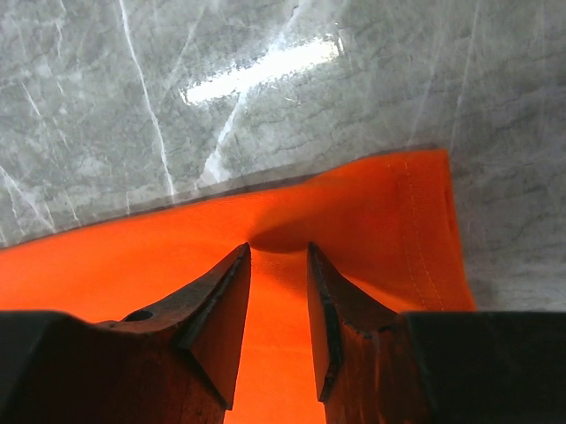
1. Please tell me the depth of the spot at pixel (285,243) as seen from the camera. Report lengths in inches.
6.1 in
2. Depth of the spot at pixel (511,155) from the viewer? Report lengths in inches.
4.2 in
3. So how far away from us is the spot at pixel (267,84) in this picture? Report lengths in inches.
4.9 in
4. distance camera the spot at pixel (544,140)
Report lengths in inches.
4.0 in
